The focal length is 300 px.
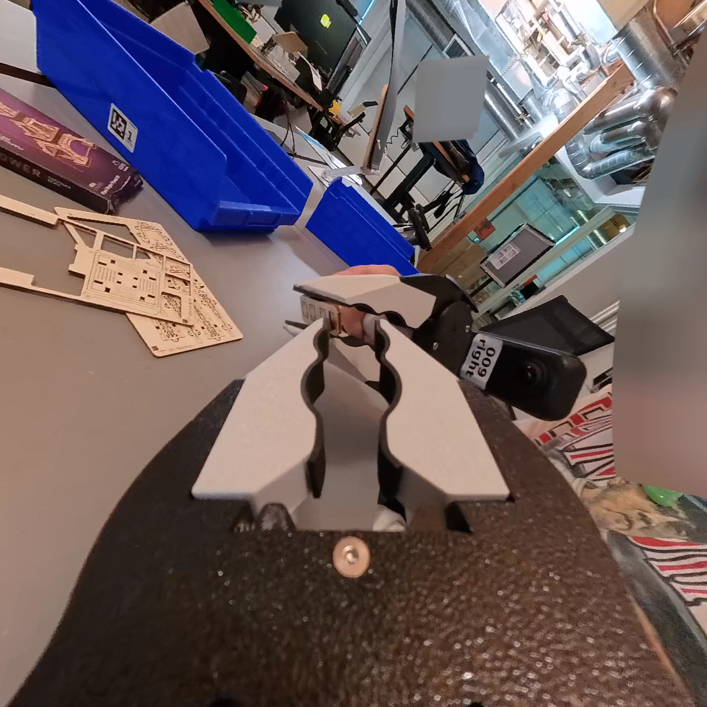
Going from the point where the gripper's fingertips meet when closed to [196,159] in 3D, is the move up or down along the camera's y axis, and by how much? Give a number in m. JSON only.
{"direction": "up", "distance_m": 0.198}

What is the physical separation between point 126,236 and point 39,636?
30.1cm

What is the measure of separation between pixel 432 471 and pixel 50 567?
0.190 meters

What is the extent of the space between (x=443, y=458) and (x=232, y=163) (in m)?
0.610

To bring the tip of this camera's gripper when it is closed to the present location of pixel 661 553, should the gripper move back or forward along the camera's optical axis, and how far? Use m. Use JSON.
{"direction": "forward", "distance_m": 0.033}

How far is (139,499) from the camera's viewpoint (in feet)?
0.203

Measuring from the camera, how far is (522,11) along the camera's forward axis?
380.5 cm

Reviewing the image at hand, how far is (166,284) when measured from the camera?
284 millimetres

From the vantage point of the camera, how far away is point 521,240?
1.657 m

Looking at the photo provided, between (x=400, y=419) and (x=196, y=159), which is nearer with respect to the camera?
(x=400, y=419)

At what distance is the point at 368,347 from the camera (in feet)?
0.585

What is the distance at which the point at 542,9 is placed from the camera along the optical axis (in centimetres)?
370.6

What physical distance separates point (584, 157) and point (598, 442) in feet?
17.326

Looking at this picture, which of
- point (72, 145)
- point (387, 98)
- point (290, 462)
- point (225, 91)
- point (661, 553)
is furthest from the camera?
point (387, 98)

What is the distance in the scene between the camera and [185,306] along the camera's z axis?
0.916 feet

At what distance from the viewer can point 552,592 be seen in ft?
0.152

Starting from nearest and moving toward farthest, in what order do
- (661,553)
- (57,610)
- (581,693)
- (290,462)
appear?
(581,693), (290,462), (57,610), (661,553)

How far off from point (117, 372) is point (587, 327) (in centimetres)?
136.7

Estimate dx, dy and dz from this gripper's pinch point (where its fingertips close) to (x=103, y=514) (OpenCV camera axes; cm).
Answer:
(-13.7, 10.3, 1.0)

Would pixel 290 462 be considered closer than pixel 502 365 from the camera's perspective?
Yes

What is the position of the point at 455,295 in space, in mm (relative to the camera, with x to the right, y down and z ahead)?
(75, -43, 218)

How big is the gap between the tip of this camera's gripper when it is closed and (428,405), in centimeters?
7.6

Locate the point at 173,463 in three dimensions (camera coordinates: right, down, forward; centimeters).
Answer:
(-4.2, 2.6, 7.0)

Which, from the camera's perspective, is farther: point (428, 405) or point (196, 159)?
point (196, 159)

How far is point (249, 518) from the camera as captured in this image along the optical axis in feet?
0.203

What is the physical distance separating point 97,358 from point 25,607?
0.137 metres

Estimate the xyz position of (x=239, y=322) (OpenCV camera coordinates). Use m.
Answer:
(-0.125, -0.034, 0.324)
